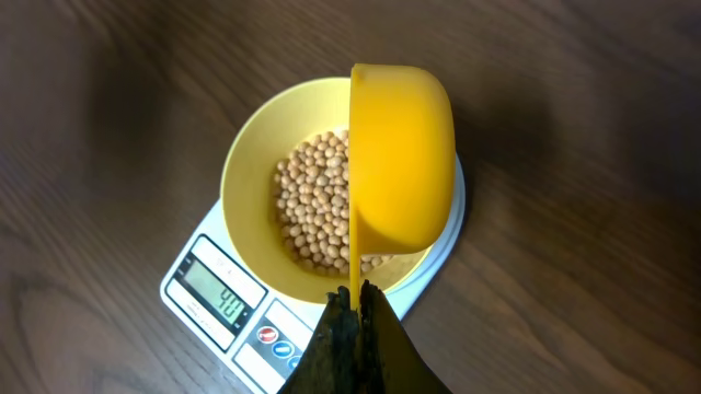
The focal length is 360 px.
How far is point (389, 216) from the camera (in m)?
0.096
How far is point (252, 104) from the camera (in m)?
0.295
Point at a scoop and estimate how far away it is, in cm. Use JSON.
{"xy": [402, 132], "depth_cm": 9.8}
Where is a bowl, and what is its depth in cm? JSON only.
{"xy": [305, 113], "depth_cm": 20.8}
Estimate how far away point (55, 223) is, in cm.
30.9
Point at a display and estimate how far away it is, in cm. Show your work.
Pixel: (200, 278)
Endpoints: (189, 268), (238, 314)
Span in the image = √((238 - 189)² + (314 - 268)²) = 67 px
Real span ≈ 5.0 cm
Distance from the camera = focal length × real span / span in the image = 360 × 5.0 / 67 = 26.9 cm
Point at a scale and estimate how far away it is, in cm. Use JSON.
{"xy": [254, 324], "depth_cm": 24.2}
